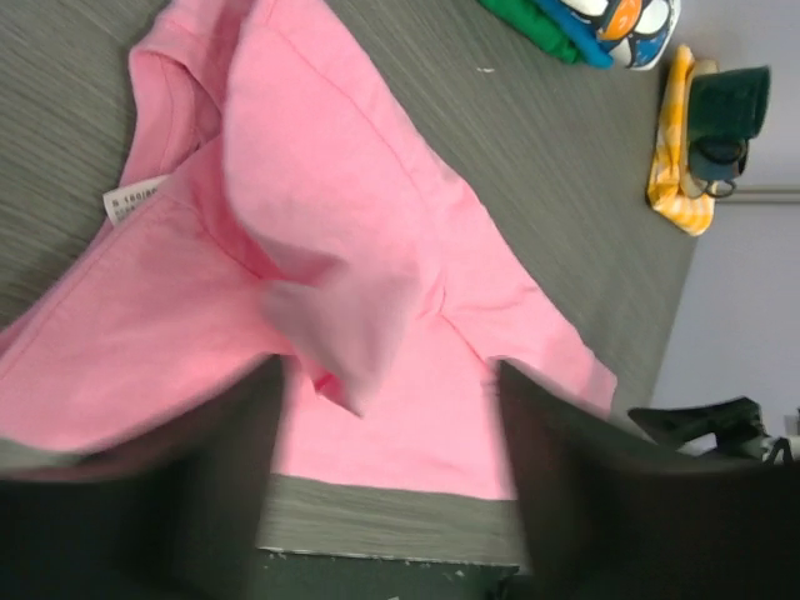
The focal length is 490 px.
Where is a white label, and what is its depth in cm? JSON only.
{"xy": [120, 200], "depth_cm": 20.5}
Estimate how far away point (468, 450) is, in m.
0.44
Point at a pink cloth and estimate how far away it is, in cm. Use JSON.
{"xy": [306, 231], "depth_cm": 24.0}
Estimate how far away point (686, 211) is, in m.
0.73
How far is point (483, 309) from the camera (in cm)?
41.6
